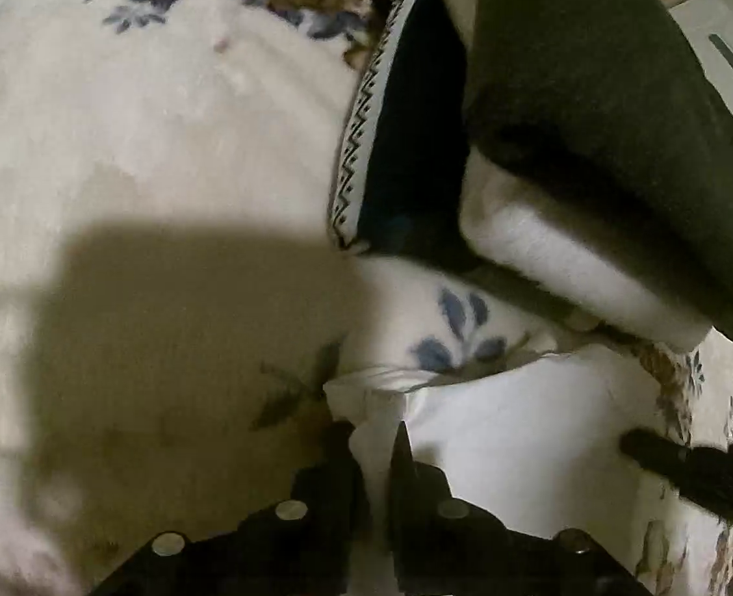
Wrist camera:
* **the small white garment located at (x=519, y=439) to the floral bedspread located at (x=103, y=145) straight line:** 19.5 cm.
* **distance from camera to the small white garment located at (x=519, y=439):** 14.7 cm.
* **range to the floral bedspread located at (x=103, y=145):** 11.0 cm.
* **nearer the camera, the point at (x=262, y=64) or the point at (x=69, y=409):** The point at (x=69, y=409).
* **range offset the point at (x=533, y=203) behind the point at (x=422, y=593):** 4.5 cm.
* **spatial distance the point at (x=262, y=64) to the point at (x=355, y=25):** 7.8 cm.
* **camera depth of the point at (x=355, y=25):** 19.5 cm.
